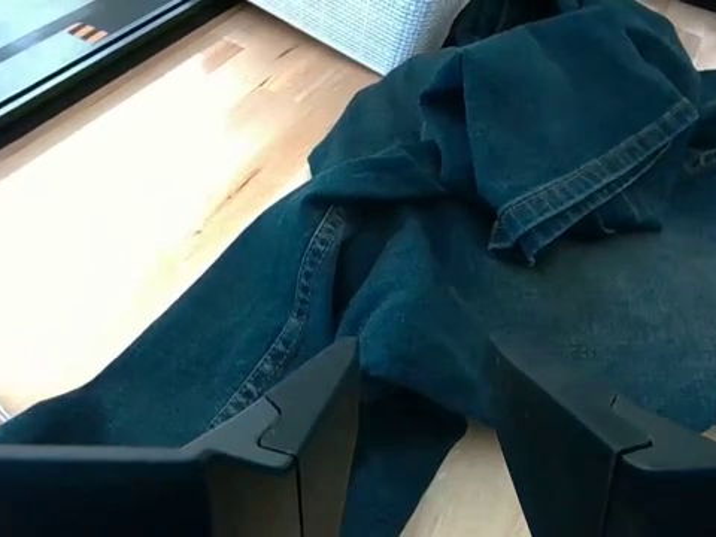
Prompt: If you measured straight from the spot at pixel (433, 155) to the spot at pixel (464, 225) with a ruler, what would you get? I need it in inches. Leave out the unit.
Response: 1.8

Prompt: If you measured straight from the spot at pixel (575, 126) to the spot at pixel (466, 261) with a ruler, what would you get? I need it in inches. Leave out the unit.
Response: 4.3

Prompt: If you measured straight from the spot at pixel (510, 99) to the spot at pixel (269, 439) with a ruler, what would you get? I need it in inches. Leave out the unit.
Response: 10.4

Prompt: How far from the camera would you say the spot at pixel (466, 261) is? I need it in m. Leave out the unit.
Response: 0.264

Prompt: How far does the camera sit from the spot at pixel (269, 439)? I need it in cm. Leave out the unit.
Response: 6.1

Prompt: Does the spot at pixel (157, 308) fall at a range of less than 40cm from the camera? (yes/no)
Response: yes

